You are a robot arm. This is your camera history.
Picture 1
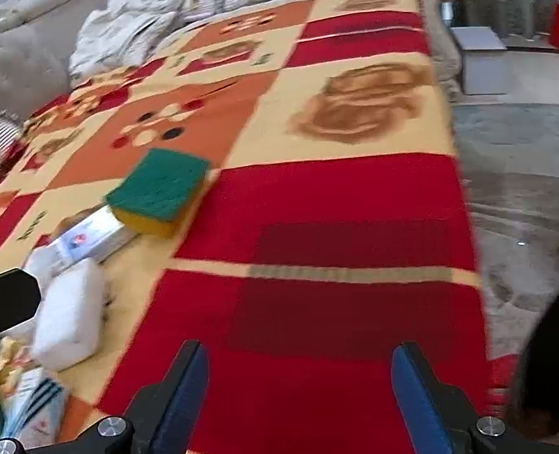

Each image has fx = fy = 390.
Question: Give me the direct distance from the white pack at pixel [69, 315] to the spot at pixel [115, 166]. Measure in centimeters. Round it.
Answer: 28

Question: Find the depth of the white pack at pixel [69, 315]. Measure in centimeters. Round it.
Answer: 26

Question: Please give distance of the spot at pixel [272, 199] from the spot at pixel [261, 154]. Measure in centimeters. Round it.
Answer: 8

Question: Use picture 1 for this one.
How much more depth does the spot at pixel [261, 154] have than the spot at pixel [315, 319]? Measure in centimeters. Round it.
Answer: 16

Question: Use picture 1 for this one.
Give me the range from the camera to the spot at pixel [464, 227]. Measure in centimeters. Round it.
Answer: 26

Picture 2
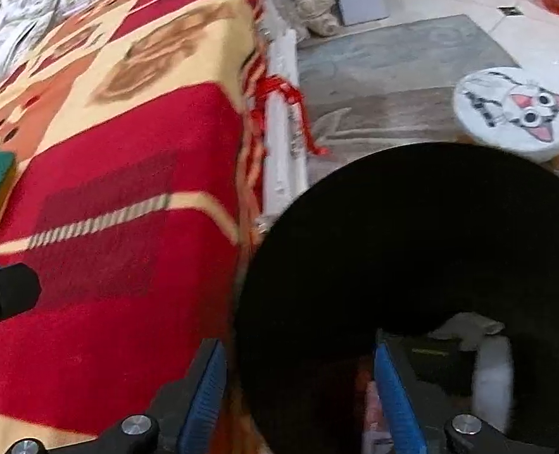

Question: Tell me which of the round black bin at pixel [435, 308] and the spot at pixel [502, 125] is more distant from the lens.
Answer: spot at pixel [502, 125]

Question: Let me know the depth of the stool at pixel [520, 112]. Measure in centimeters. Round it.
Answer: 60

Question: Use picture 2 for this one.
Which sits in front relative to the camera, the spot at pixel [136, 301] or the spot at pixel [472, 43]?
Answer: spot at pixel [136, 301]

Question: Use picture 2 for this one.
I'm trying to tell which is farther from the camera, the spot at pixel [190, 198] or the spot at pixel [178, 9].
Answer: spot at pixel [178, 9]

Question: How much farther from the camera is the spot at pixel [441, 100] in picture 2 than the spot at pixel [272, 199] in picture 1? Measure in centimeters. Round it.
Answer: 58

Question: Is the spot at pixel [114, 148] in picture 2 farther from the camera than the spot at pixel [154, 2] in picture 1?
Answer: No

